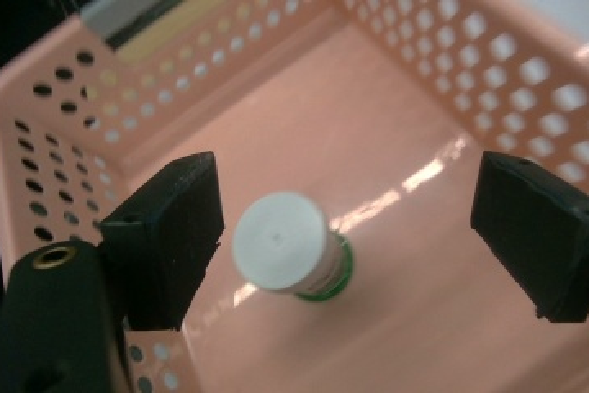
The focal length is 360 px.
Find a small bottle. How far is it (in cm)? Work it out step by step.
Position in the image: (292, 256)
Edge pixels: (283, 292), (306, 198)
Span in pixels = √((306 - 283)² + (292 - 198)²) = 97 px
Physical span ≈ 3.7 cm
Distance = focal length · physical span / span in pixels = 360 · 3.7 / 97 = 13.7 cm
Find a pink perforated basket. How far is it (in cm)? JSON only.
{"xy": [347, 99], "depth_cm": 22.1}
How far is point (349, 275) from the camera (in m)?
0.183
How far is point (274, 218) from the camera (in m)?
0.145
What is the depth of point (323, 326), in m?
0.178
